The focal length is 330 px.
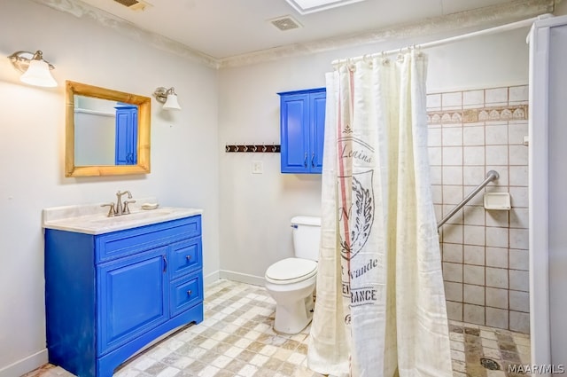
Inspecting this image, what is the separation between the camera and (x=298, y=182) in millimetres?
2992

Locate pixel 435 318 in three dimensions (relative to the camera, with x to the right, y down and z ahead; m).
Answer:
(0.72, 0.61, 1.53)

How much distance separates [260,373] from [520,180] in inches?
83.3

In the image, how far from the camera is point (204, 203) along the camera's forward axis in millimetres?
3238

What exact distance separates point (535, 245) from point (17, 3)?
286 centimetres

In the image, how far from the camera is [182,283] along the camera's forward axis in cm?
237

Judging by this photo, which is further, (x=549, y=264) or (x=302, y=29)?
(x=302, y=29)

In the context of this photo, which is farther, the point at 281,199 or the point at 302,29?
the point at 281,199

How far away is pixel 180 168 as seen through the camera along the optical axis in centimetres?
296

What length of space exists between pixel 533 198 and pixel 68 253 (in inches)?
92.0

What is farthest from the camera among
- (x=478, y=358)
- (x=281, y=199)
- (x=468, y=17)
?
(x=281, y=199)

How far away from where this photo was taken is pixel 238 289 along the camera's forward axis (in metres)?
3.16

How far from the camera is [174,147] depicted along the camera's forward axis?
291 centimetres

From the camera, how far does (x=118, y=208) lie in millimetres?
2340

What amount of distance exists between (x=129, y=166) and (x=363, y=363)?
2.07 m

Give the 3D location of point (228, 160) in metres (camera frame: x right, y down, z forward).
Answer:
(-0.57, -0.29, 3.36)

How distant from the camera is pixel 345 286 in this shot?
1707 millimetres

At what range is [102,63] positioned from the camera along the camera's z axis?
7.58 feet

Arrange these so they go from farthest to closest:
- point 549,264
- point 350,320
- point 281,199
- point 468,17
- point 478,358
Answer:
point 281,199 > point 468,17 > point 478,358 > point 350,320 > point 549,264

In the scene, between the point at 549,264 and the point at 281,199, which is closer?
the point at 549,264

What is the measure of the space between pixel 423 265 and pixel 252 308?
164cm

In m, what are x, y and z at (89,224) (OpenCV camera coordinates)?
(-1.15, 0.21, 1.92)

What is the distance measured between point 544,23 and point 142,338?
2581mm
